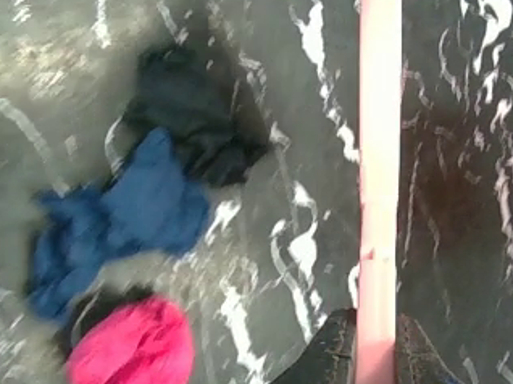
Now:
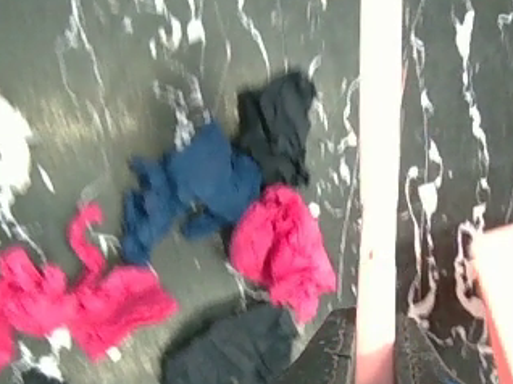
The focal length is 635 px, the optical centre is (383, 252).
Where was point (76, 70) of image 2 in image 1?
out of view
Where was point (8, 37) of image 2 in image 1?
out of view
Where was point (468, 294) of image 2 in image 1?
hidden
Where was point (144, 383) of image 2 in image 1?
out of view
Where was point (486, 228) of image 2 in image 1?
hidden
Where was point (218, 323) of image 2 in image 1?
out of view
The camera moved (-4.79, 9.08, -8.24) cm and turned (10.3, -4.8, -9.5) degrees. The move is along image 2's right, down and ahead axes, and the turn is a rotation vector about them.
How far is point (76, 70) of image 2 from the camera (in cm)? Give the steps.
Match in image 1: out of view, so can't triangulate
Depth ≈ 31.2 cm
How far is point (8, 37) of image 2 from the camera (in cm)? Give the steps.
Match in image 1: out of view, so can't triangulate
Depth ≈ 29.7 cm
